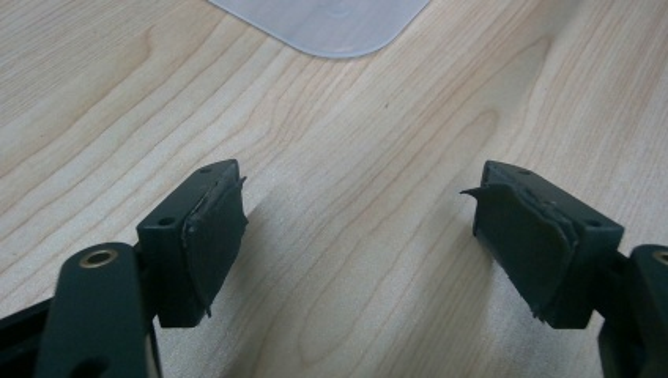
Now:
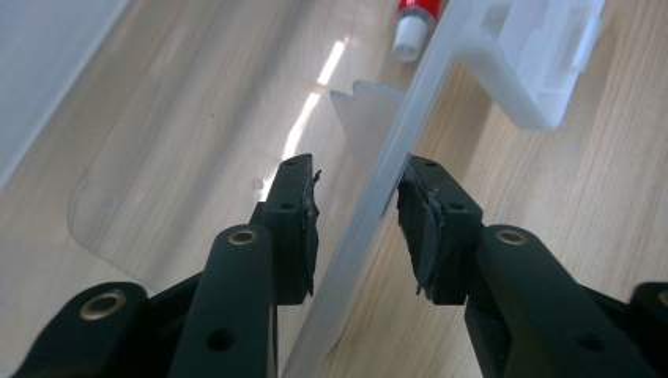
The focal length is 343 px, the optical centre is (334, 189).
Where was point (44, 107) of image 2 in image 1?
out of view
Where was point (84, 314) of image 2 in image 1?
on the gripper
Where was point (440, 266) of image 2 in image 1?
on the gripper
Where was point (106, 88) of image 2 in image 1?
out of view
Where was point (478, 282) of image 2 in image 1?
on the gripper
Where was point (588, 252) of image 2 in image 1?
[633, 15]
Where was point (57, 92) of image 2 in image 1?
out of view
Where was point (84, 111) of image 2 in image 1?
out of view
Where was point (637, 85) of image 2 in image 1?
out of view
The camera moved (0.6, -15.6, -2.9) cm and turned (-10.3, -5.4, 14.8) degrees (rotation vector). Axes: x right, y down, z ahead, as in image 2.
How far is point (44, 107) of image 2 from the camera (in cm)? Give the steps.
In image 1: out of view, so can't triangulate
Depth ≈ 21.7 cm
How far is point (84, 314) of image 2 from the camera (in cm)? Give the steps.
In image 1: it moves with the camera, so can't triangulate
Depth ≈ 5.4 cm
